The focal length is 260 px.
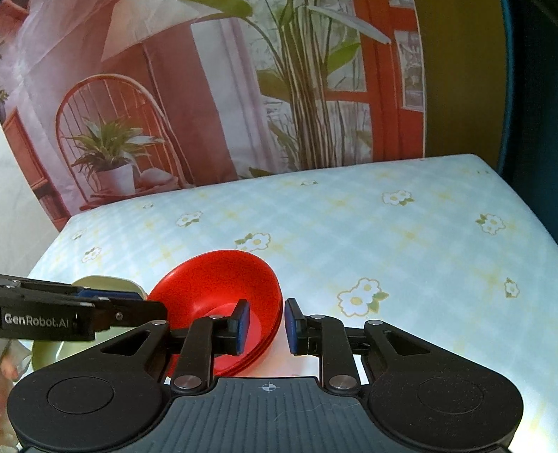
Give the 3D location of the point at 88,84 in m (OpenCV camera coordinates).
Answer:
(-0.438, -0.347, 0.431)

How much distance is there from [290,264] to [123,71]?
524 millimetres

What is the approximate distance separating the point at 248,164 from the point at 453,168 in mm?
404

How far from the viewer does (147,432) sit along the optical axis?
1.38 inches

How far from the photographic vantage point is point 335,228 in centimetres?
31.6

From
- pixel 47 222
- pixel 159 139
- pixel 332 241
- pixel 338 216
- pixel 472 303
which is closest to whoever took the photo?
pixel 472 303

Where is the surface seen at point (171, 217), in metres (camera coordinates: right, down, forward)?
(-0.182, -0.017, 0.424)

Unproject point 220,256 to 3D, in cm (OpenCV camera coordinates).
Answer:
(-4.6, 2.4, 20.3)

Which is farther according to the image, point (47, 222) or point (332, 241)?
point (47, 222)

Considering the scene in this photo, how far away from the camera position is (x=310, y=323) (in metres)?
0.10

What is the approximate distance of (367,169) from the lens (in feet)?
1.40

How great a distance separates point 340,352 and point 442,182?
15.17 inches

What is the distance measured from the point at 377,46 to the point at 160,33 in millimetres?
395

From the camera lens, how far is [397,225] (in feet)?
0.97

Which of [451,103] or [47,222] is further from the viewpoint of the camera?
[47,222]

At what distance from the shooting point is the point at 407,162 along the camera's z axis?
0.43m

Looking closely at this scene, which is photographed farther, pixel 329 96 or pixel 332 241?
pixel 329 96

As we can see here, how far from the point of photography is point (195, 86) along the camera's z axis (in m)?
0.44

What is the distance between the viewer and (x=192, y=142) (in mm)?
530

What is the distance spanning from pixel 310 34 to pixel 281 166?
27.7 centimetres

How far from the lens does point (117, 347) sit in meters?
0.07

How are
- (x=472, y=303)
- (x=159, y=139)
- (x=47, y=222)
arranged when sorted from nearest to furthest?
(x=472, y=303)
(x=159, y=139)
(x=47, y=222)

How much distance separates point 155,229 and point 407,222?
14.88 inches
